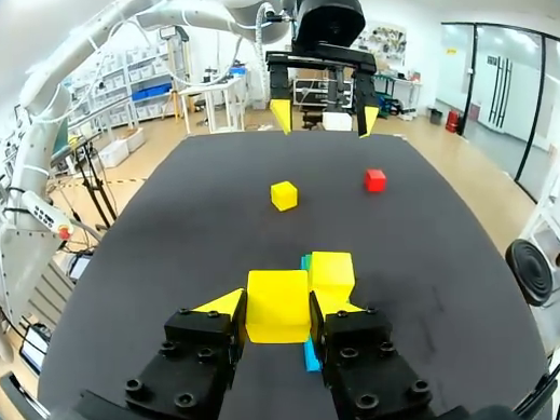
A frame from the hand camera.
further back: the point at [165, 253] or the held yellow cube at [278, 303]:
point at [165, 253]
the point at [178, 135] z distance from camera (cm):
295
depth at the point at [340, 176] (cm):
43
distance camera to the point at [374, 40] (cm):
312
